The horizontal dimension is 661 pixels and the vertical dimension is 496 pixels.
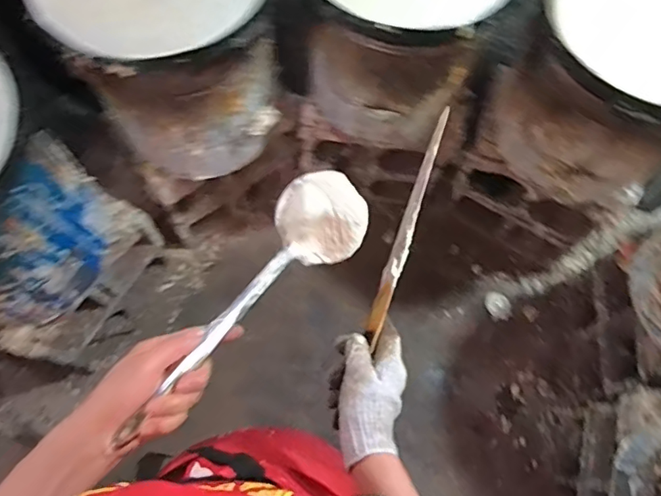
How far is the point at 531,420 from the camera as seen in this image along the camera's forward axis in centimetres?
160.0

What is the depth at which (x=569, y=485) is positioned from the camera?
1502mm

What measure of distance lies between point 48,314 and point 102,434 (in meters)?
0.722

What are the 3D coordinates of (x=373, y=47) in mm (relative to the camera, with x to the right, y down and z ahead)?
(75, -354, 927)

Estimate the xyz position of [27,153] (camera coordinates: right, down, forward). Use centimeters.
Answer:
(-46.7, -14.6, 81.2)

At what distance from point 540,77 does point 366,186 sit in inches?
27.74

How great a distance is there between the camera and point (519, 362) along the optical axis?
5.448 feet

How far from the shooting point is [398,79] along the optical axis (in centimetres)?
101.4

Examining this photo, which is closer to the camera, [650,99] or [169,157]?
[650,99]

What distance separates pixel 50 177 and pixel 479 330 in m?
1.306

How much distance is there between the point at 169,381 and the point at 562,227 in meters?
1.335

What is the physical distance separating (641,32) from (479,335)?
41.00 inches

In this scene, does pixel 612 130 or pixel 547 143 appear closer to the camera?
pixel 612 130

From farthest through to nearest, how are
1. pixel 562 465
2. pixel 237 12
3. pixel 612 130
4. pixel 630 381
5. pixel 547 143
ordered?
pixel 562 465, pixel 630 381, pixel 547 143, pixel 612 130, pixel 237 12

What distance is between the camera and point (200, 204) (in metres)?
1.546

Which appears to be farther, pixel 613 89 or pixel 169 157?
pixel 169 157

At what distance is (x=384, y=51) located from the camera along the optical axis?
0.938 metres

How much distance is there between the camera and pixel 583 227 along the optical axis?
1481 mm

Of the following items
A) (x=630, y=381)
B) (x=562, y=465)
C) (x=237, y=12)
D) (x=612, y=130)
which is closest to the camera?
(x=237, y=12)

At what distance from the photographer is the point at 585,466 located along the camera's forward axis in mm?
1365

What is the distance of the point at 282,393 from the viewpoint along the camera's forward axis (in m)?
1.521

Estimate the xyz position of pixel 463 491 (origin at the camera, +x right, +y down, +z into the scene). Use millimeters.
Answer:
(390, 712, 1544)

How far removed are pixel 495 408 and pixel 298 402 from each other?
61.6cm
